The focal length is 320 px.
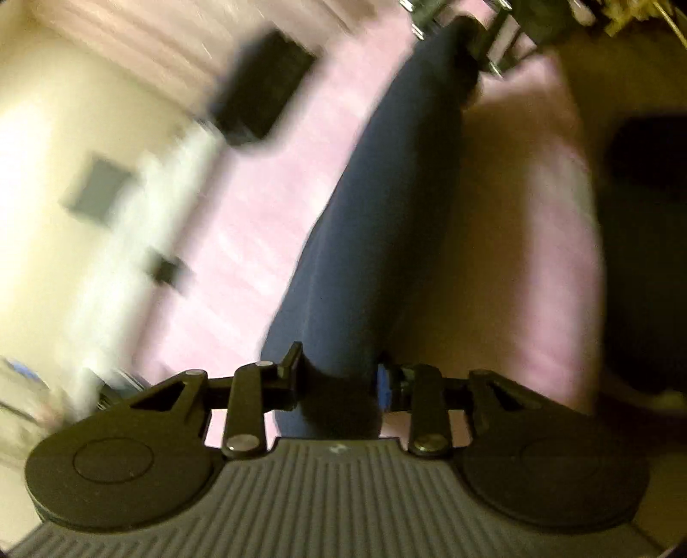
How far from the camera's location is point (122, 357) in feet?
2.429

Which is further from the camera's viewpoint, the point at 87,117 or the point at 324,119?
the point at 87,117

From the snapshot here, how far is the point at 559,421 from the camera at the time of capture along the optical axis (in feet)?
0.192

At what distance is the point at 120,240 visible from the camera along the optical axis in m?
1.394

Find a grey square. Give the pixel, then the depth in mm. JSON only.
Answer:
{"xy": [97, 190], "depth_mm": 1395}

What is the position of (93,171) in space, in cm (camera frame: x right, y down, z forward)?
(-142.1, -60.3, 136.7)

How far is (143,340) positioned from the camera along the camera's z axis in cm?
76.7

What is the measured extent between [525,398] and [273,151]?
778 mm

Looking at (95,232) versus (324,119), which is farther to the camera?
(95,232)

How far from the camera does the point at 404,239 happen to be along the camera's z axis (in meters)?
0.136

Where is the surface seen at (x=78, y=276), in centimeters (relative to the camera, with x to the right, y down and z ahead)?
(-149.9, 0.3, 138.2)

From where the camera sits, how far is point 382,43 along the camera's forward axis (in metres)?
0.515

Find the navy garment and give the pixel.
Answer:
[378, 223]

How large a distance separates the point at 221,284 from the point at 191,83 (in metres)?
1.439

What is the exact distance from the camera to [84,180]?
134.1 cm

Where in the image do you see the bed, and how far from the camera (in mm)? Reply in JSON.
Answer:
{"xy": [240, 241], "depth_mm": 640}

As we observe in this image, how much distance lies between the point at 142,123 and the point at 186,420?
2099 millimetres

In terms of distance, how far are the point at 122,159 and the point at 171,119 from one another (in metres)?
0.401

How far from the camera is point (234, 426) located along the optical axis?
0.067m

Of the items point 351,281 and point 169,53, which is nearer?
point 351,281
